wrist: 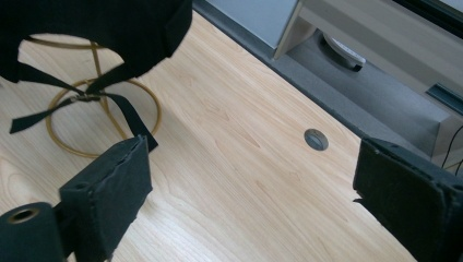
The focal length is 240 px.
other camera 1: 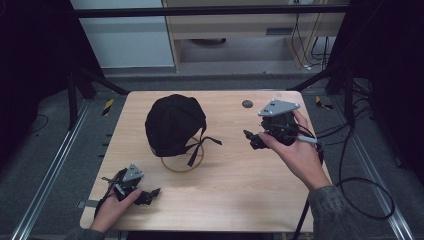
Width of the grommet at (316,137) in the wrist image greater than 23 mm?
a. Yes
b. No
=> a
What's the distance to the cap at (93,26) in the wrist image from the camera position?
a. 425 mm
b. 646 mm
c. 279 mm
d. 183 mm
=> d
